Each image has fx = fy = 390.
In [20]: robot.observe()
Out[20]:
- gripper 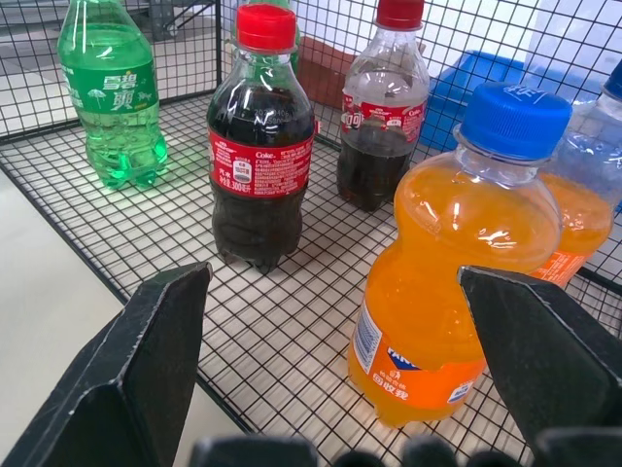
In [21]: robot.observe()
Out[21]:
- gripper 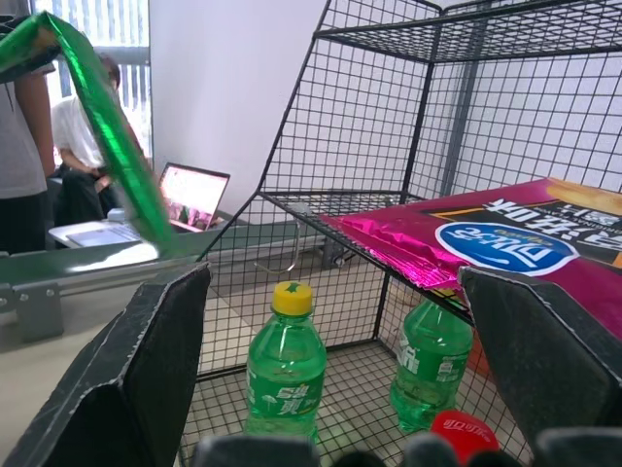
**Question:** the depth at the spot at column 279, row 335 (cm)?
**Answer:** around 28 cm

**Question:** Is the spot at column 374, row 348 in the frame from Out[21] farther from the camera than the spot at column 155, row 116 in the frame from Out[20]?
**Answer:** yep

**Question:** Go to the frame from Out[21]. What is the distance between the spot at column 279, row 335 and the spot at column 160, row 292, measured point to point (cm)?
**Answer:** around 21 cm

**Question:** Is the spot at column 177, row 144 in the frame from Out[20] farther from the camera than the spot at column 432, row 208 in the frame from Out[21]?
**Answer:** yep

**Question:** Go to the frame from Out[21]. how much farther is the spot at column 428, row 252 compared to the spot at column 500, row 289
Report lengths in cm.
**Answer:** around 7 cm

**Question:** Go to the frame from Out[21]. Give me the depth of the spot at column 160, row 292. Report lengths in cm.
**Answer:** around 7 cm

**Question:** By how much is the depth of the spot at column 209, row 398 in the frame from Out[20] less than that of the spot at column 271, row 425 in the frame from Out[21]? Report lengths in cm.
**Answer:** 8 cm

